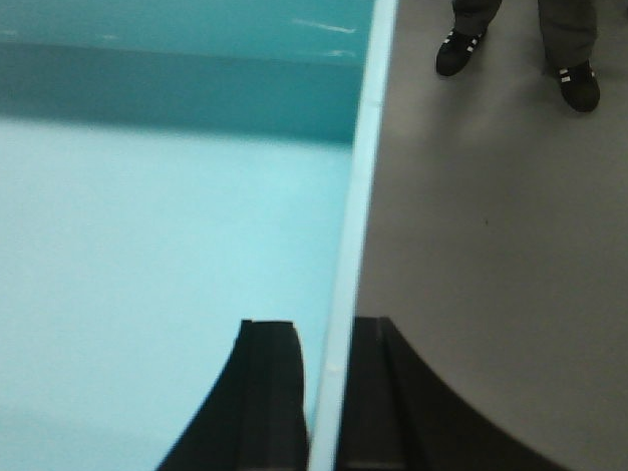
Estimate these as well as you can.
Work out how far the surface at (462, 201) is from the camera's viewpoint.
52.6 inches.
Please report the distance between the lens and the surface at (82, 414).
7.9 inches.
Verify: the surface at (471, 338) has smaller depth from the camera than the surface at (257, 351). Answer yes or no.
No.
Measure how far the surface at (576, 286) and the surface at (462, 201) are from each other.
13.3 inches.
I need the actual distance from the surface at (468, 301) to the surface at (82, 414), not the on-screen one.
43.0 inches.
